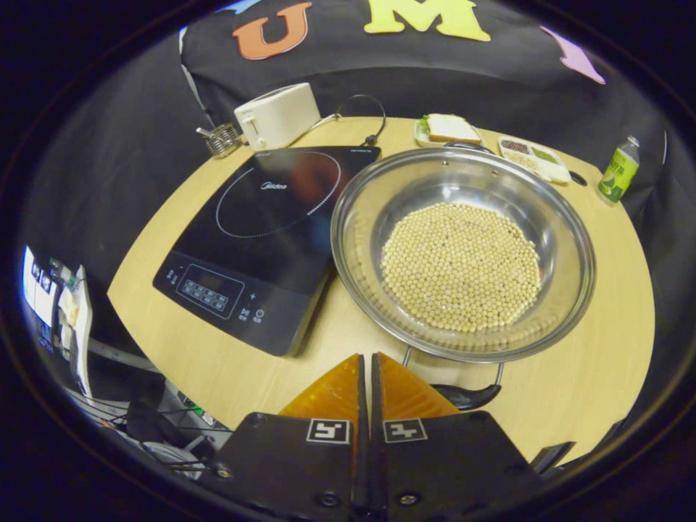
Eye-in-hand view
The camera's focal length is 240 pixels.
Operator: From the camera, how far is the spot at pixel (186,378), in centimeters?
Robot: 22.0
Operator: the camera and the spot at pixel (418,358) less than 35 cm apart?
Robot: yes
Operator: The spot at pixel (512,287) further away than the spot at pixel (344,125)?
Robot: no
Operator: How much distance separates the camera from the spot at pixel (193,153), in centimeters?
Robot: 59.5
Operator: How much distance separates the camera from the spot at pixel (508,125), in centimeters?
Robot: 47.0
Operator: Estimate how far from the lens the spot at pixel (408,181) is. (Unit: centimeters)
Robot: 28.6
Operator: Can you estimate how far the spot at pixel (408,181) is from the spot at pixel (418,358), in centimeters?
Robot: 24.3
